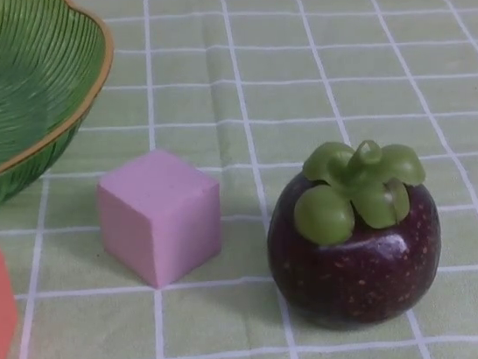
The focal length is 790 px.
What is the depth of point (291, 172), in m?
0.368
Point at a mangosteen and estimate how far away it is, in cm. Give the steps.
Position in the image: (354, 233)
Edges: (351, 148), (356, 328)
Size in pixels = sqrt((356 - 351)^2 + (328 - 148)^2) = 180 px
True size ≈ 6.3 cm
Depth = focal length * true size / size in pixels = 790 * 6.3 / 180 = 27.6 cm
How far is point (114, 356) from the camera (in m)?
0.283
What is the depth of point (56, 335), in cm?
29.0
